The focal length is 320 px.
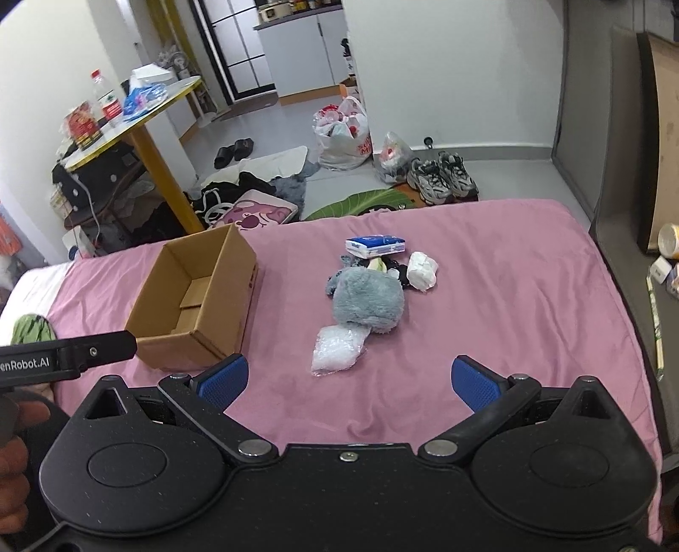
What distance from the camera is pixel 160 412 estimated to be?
7.5 cm

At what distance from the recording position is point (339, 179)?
139.2cm

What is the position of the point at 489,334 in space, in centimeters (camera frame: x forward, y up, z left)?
(33.9, -6.2, -16.3)

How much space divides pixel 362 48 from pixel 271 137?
3.460 ft

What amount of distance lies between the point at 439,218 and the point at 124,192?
1.59 meters

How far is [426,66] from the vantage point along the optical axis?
102.1 cm

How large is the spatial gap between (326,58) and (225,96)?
126.9 centimetres

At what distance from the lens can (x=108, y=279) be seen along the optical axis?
0.59 meters

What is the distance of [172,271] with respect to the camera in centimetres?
47.3

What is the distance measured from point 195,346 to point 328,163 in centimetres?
126.7

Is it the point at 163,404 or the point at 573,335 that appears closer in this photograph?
the point at 163,404

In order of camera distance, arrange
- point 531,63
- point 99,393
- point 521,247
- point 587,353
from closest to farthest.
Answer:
point 99,393
point 587,353
point 521,247
point 531,63

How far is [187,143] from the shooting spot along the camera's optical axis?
2.26m

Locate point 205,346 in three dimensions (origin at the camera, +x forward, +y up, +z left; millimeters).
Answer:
(332, -76, 165)

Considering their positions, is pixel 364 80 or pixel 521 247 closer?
pixel 521 247

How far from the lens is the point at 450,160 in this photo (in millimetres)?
1122

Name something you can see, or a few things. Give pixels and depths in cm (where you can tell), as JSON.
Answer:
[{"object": "pink bed", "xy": [487, 297], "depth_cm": 37.0}, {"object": "green cloth", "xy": [30, 329]}]

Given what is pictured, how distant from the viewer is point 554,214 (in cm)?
42.5
